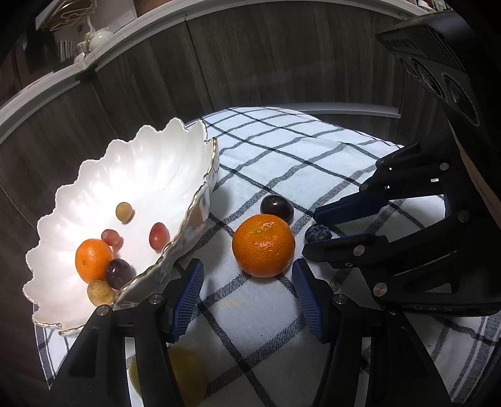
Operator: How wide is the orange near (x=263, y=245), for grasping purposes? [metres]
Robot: 0.041
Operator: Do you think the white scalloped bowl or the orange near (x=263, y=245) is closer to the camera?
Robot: orange
